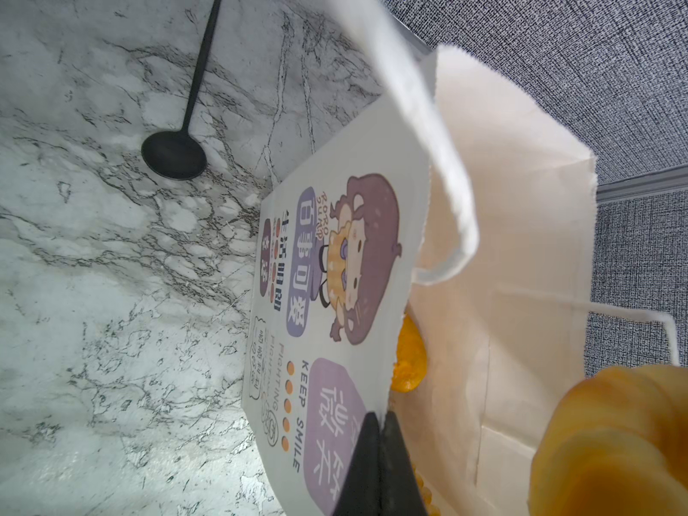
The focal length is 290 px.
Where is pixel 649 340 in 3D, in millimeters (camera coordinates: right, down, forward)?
(654, 165, 546)

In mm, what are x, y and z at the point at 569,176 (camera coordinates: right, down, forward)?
(106, -36, 125)

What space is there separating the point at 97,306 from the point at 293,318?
0.207 m

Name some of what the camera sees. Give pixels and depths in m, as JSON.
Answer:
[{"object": "black spoon", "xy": [175, 154], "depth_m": 0.286}]

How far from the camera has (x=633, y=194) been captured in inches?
24.40

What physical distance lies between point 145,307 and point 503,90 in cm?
31.6

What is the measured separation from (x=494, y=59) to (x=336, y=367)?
1.781 ft

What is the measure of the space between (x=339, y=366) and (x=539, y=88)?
1.973 feet

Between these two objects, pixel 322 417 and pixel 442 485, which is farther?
pixel 442 485

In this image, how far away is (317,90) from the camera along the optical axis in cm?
35.8

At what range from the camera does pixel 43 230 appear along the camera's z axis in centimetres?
25.5

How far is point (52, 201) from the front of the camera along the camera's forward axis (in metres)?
0.258

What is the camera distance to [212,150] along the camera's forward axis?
307mm

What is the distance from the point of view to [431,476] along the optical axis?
0.576 feet

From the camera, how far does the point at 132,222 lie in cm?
27.8

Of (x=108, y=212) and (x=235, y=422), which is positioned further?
(x=235, y=422)

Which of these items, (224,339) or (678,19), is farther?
(678,19)

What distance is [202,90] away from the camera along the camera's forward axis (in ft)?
1.000
